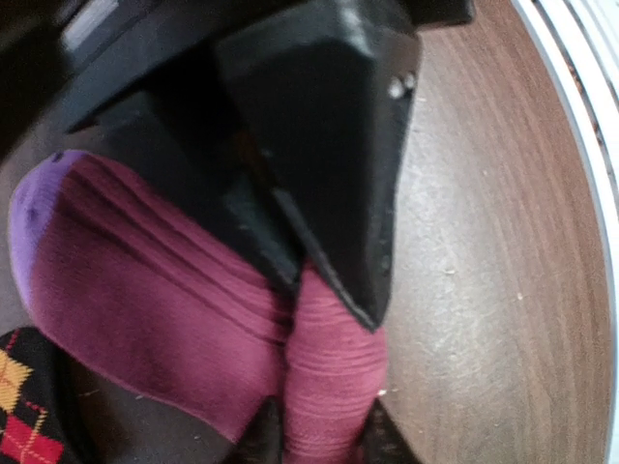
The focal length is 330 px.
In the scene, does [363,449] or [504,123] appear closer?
[363,449]

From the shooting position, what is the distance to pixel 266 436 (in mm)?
69

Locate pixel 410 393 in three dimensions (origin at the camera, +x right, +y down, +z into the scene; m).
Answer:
(0.034, 0.056, 0.108)

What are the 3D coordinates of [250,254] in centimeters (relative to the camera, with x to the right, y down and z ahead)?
(-1.6, 0.3, 7.4)

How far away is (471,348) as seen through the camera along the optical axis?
4.29 inches

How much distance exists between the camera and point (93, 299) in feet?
0.32

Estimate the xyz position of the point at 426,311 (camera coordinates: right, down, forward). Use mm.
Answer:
(38, 25, 109)

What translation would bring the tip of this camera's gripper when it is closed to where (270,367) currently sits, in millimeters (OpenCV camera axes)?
(-16, -13, 5)

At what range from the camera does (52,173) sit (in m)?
0.10

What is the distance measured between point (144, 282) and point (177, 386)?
38 mm

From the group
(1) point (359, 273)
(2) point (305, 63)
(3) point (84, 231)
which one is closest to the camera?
(2) point (305, 63)

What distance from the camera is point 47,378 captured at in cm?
9.5

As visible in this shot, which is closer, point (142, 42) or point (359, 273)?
point (142, 42)

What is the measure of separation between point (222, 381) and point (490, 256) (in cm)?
10.5

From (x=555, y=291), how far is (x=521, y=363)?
33mm

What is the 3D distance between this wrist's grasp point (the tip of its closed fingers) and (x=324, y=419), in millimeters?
15

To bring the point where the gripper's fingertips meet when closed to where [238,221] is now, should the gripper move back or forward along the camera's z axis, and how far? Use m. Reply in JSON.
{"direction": "back", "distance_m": 0.027}

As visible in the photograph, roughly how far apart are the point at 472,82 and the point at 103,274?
160 mm

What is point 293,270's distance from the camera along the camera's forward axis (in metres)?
0.08

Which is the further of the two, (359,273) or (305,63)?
(359,273)

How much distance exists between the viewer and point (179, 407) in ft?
0.33

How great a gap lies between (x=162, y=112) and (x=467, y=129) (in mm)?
107

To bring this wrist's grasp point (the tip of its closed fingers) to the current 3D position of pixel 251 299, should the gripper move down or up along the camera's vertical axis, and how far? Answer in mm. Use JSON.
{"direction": "up", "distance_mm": 35}

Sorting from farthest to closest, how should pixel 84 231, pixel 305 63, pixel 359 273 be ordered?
pixel 84 231 → pixel 359 273 → pixel 305 63

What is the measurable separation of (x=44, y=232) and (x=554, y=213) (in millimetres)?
205

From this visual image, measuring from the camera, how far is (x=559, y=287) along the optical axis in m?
0.11

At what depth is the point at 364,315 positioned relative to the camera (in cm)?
8.2
